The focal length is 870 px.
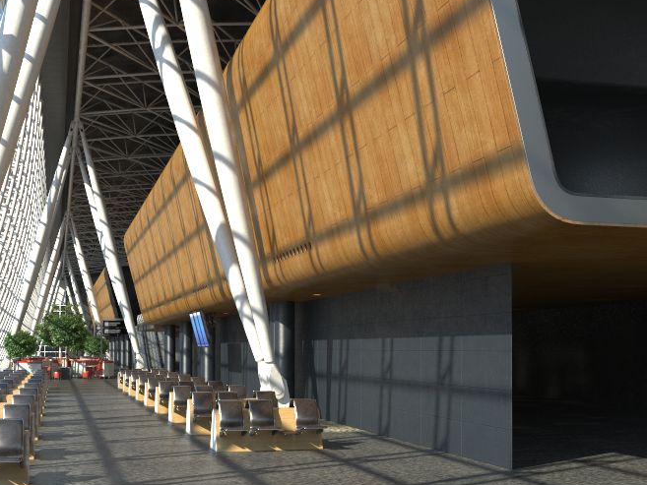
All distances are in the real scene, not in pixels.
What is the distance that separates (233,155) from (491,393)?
8.26 m

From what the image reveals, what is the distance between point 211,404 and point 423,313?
4943 millimetres

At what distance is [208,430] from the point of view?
17.4m

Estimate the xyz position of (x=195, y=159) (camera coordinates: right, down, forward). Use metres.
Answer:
(-3.14, -2.01, 21.49)

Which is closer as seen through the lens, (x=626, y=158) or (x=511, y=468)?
(x=511, y=468)

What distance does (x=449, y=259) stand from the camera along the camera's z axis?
490 inches

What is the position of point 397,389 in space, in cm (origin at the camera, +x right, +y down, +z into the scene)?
(144, 285, 1678)

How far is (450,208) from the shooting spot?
10.6 meters

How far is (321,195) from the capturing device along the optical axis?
14940mm

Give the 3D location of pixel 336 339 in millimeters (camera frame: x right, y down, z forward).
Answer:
(304, 2313, 20509)

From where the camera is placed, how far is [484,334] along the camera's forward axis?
44.4 feet

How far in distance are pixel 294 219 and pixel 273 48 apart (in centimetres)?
313

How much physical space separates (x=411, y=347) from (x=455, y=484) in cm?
524

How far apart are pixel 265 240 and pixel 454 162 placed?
9.21 m

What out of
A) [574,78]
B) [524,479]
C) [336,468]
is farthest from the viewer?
[574,78]

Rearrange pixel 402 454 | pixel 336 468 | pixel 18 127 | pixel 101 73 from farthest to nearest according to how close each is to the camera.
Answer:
pixel 101 73
pixel 18 127
pixel 402 454
pixel 336 468

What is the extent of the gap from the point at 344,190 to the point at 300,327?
10.1 meters

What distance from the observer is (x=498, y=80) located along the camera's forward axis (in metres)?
9.11

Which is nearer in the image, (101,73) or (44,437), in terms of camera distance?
(44,437)

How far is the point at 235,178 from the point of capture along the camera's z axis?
1881 centimetres

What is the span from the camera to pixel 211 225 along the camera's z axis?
69.5ft

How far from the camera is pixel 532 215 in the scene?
923cm

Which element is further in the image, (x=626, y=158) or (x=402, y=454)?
(x=626, y=158)
